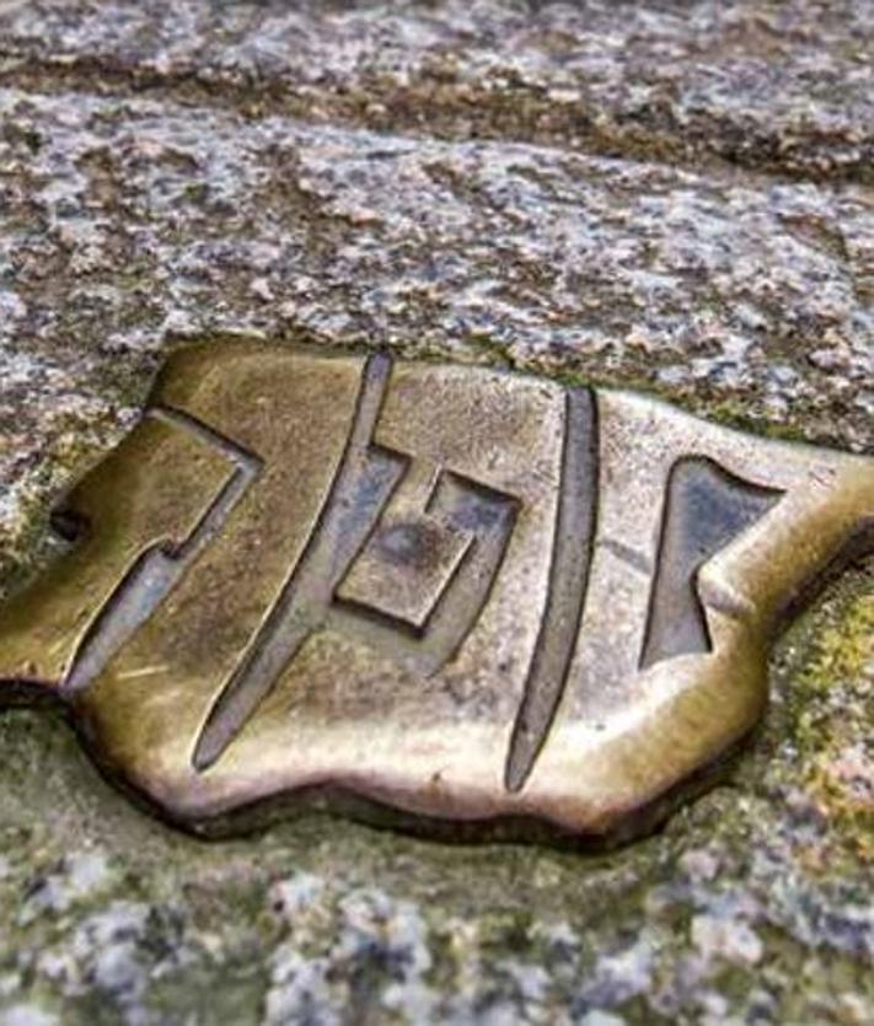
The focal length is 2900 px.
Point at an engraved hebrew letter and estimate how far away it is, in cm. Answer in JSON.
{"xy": [159, 559], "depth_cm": 29.8}
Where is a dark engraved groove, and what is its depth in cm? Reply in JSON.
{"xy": [311, 569], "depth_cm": 29.5}
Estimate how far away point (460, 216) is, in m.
0.361
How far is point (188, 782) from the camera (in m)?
0.276
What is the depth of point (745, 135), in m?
0.386
